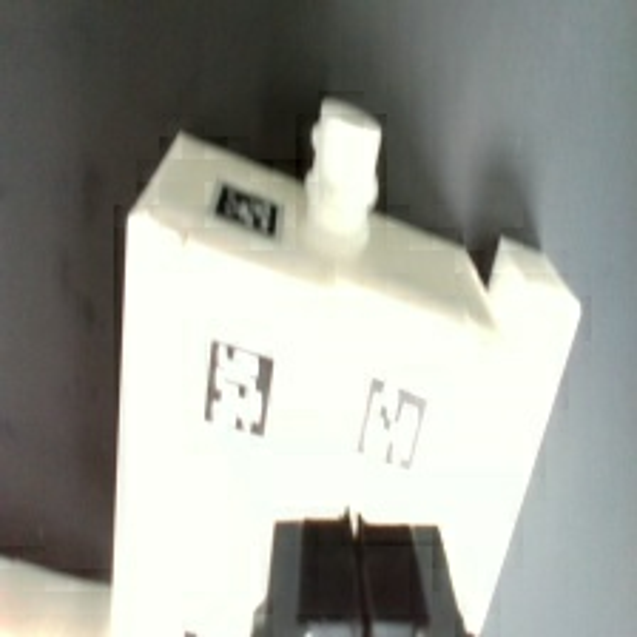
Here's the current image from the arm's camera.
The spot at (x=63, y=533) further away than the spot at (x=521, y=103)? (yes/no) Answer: Yes
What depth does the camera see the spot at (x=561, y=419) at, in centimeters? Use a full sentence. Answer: The spot at (x=561, y=419) appears at a camera distance of 21.7 cm.
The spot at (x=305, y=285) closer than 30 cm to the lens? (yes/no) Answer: Yes
